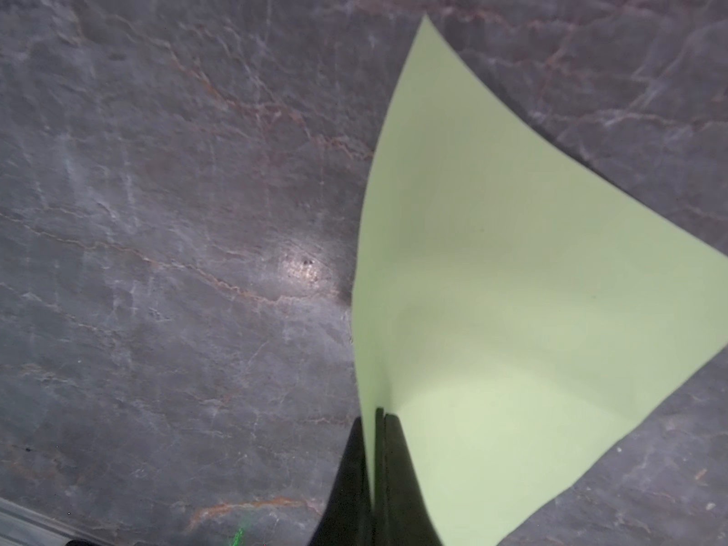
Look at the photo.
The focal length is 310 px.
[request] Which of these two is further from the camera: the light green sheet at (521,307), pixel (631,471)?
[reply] Pixel (631,471)
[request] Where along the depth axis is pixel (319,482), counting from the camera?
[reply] 154 mm
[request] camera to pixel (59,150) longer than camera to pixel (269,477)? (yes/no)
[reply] No
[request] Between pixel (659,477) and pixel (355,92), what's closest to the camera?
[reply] Pixel (355,92)
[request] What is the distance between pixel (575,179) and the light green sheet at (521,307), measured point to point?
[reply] 42 mm
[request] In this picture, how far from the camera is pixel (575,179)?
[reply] 89 mm
